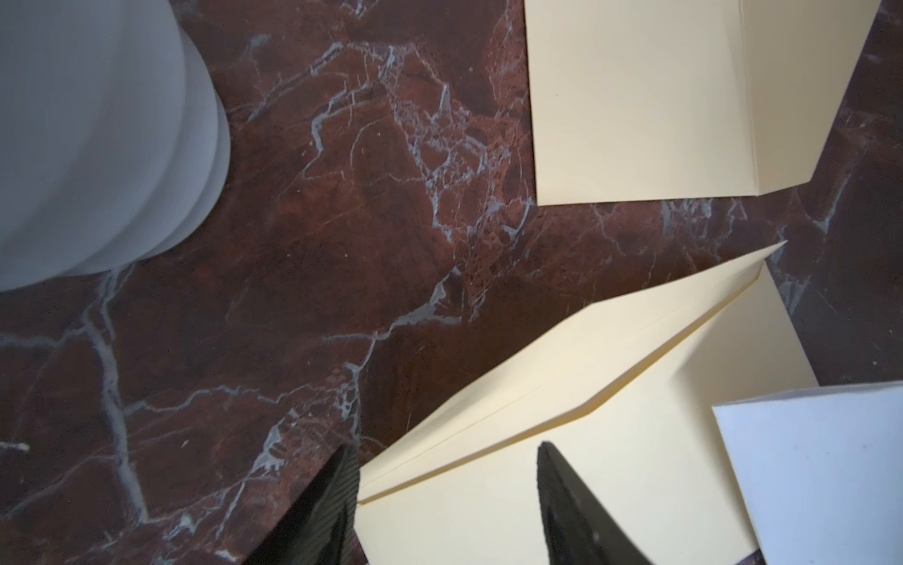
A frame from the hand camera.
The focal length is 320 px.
With col = 1 - int(2 * x / width), which index would the cream envelope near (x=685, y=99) get, column 1 or column 0? Answer: Column 0.
If the paper near (x=813, y=444) is the target, which direction of camera turn would worsen the aim, left or right? Answer: Left.
Suppose I mirror this picture across its horizontal axis. Would the cream envelope then appear on the right or left? Answer: Right.
